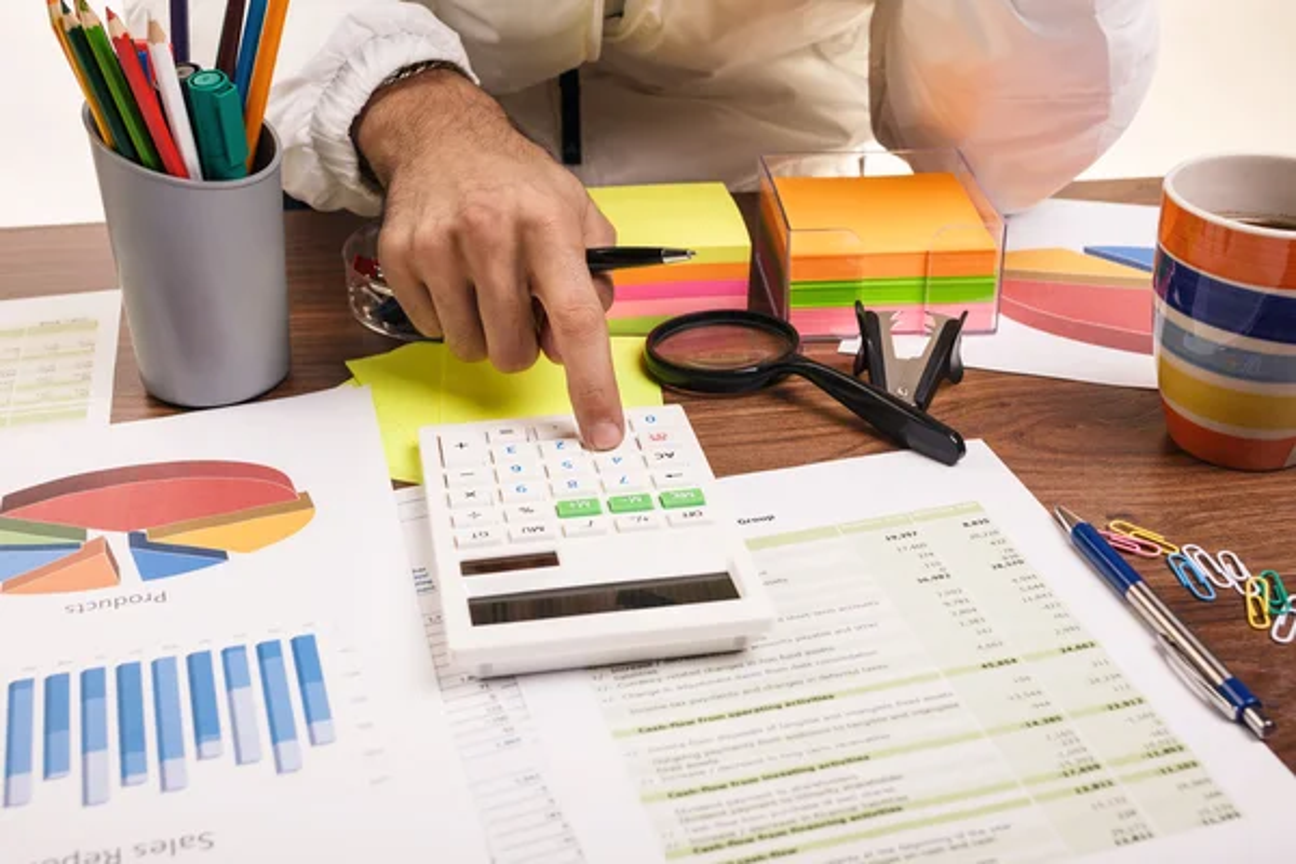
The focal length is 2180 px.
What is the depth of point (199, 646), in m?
0.696
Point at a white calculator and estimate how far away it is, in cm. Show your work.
Location: (584, 545)
Endpoints: (428, 510), (761, 588)
Apparent span = √((761 − 428)² + (588 − 510)²) = 342 px
Real span ≈ 11.3 cm
Depth = focal length × real span ÷ apparent span = 2180 × 11.3 ÷ 342 = 72.0 cm
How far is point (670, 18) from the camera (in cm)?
100.5
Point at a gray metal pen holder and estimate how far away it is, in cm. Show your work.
Location: (199, 275)
Endpoints: (87, 111), (234, 402)
Apparent span = √((234 − 87)² + (402 − 111)²) = 326 px
Real span ≈ 11.8 cm
Depth = focal length × real span ÷ apparent span = 2180 × 11.8 ÷ 326 = 78.9 cm
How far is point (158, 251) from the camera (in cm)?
77.7
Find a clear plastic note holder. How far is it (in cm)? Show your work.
Location: (878, 243)
Endpoints: (759, 232), (1003, 253)
Apparent span = √((1003 − 759)² + (253 − 232)²) = 245 px
Real span ≈ 9.6 cm
Depth = focal length × real span ÷ apparent span = 2180 × 9.6 ÷ 245 = 85.4 cm
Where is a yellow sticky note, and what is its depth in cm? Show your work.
Location: (474, 394)
Endpoints: (374, 405), (651, 379)
Apparent span = √((651 − 374)² + (405 − 379)²) = 278 px
Real span ≈ 10.5 cm
Depth = focal length × real span ÷ apparent span = 2180 × 10.5 ÷ 278 = 82.3 cm
